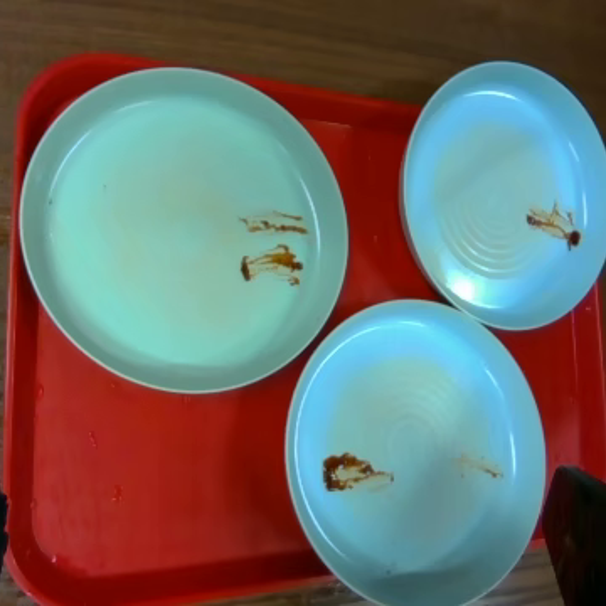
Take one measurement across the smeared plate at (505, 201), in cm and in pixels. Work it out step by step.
Actual size ~ 18.3 cm
Edges: (508, 63), (508, 329)
Size in pixels = 329 - 63 = 266 px
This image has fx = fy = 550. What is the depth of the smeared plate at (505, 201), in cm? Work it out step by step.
Depth = focal length * actual size / size in pixels = 550 * 18.3 / 266 = 37.8 cm
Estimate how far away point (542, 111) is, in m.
0.398
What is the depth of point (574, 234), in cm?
40.9
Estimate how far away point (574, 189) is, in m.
0.410
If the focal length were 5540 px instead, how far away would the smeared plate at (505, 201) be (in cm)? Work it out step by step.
Depth = focal length * actual size / size in pixels = 5540 * 18.3 / 266 = 381.1 cm
